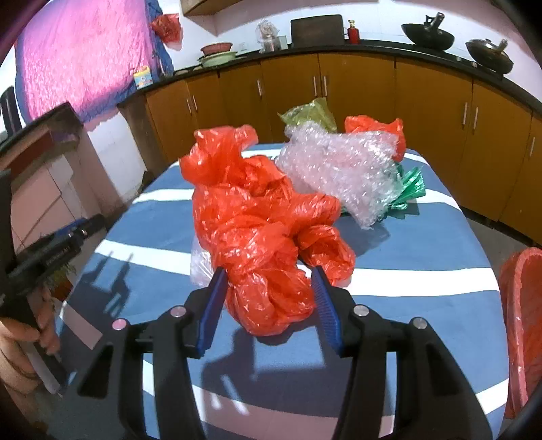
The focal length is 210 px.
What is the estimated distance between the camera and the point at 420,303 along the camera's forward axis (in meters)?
0.139

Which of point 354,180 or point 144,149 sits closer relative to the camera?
point 354,180

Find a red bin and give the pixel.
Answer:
[522,325]

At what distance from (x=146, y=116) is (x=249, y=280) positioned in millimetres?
1334

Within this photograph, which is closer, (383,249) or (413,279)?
(413,279)

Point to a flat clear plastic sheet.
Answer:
(201, 267)

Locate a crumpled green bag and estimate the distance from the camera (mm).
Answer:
(411, 189), 200 mm

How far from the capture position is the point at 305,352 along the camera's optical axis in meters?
0.135

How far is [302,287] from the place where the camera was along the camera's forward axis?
12.8 centimetres

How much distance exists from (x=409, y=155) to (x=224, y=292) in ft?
1.327

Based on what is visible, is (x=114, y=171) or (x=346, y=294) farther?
(x=114, y=171)

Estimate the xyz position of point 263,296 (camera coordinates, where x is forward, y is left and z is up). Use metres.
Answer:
(0.117, 0.004, -0.044)

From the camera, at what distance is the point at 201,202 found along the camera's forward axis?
16.3cm

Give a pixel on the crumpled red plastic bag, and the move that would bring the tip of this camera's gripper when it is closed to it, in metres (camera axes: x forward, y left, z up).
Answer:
[257, 237], offset (0.003, 0.009, 0.026)

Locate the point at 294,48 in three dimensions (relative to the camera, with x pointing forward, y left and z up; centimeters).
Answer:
(80.5, -12.9, 90.0)

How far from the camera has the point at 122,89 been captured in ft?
3.510

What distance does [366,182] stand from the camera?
0.535ft

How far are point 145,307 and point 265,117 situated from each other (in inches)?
51.14

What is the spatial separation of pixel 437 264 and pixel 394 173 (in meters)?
0.108

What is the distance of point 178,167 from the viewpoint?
1.434ft

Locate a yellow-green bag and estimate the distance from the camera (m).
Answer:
(312, 114), 0.261 m

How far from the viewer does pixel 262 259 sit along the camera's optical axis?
12.5 centimetres

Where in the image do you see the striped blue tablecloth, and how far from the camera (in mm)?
[423,304], 137 mm
